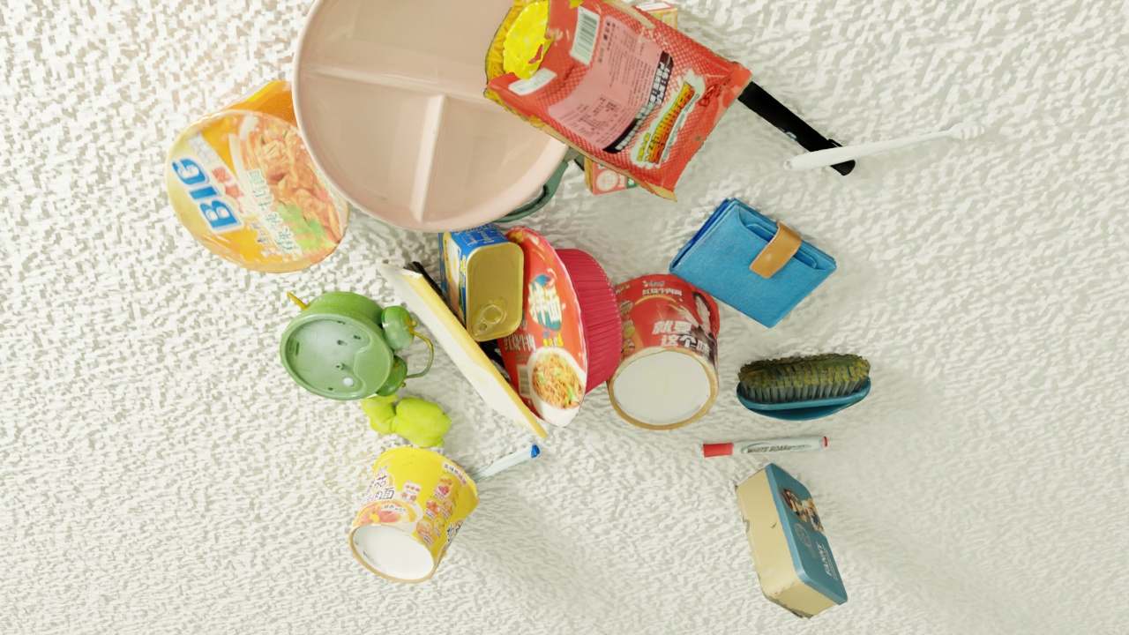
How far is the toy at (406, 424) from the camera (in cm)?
94.0
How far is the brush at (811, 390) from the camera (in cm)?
88.7
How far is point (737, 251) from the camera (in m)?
0.785
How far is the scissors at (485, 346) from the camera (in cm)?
87.4
